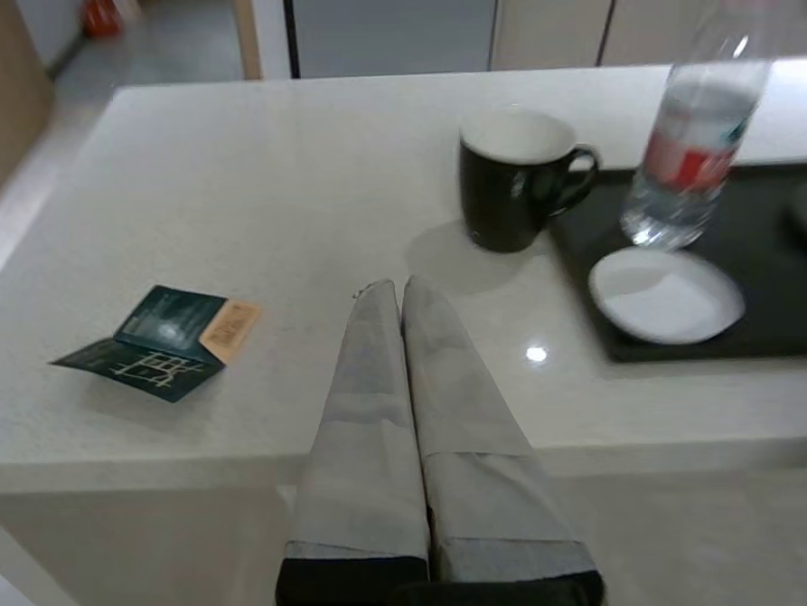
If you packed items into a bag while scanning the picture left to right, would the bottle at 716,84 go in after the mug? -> yes
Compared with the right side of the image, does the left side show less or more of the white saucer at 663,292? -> less
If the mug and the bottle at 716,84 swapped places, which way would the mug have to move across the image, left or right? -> right
